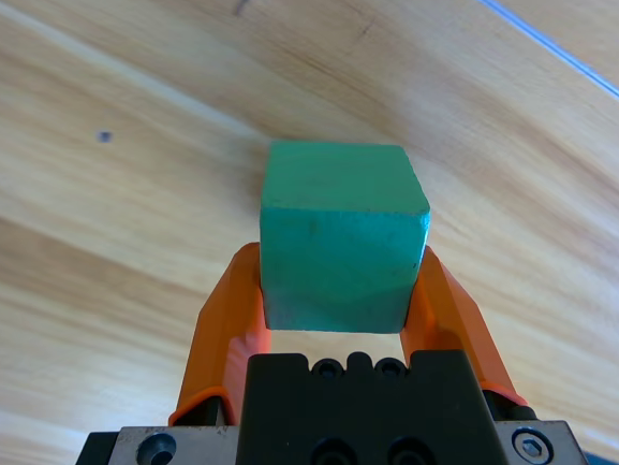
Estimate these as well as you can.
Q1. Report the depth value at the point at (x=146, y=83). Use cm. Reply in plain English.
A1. I'd estimate 13.0 cm.

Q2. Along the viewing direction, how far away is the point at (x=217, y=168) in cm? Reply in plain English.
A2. Depth: 14.7 cm.

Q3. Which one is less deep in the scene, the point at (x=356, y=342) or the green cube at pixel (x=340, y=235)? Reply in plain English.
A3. It looks like the green cube at pixel (x=340, y=235) is nearer.

